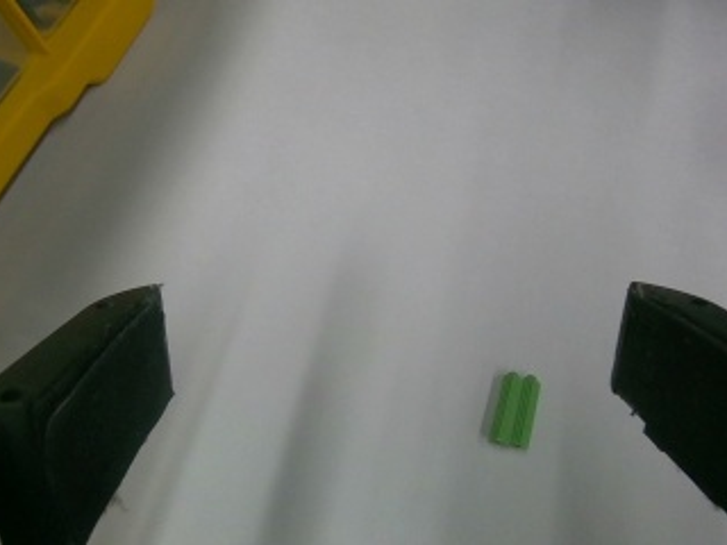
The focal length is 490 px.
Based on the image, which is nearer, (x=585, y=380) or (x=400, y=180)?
(x=585, y=380)

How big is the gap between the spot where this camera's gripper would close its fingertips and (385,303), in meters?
0.078

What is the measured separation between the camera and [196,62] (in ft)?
0.760

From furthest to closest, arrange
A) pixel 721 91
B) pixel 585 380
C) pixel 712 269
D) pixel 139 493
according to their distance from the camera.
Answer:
pixel 721 91, pixel 712 269, pixel 585 380, pixel 139 493

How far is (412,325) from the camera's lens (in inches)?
7.39

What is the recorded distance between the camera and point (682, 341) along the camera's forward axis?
0.257 ft

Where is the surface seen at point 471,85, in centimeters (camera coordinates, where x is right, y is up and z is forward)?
(5.1, 8.9, 23.4)

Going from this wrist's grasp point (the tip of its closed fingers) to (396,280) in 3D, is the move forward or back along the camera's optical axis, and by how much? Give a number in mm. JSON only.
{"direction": "forward", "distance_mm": 82}

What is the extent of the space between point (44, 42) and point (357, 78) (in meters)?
0.135

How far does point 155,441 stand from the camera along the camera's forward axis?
6.55 inches

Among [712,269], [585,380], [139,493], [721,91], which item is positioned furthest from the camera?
[721,91]

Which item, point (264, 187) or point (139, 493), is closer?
point (139, 493)

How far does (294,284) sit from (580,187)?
0.425 ft

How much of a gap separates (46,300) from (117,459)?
140 mm

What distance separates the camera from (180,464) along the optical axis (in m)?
0.164

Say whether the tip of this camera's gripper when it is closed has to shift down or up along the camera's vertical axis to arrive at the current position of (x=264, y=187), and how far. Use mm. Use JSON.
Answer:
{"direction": "up", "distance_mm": 43}

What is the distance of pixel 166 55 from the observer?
23.2cm

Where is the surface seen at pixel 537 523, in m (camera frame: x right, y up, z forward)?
(0.057, -0.083, 0.165)

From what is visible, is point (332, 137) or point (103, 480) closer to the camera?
point (103, 480)

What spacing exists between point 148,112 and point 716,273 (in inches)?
9.89

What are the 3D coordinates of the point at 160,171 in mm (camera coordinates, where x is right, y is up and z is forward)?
(-88, 44, 207)

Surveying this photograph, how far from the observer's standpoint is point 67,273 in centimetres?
18.7

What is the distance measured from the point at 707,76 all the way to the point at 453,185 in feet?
0.467

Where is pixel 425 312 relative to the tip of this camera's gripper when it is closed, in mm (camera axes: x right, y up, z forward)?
(19, -9, 77)

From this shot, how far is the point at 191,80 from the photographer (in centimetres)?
22.7

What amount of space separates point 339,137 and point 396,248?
5.9cm

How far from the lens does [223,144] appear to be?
0.704 ft
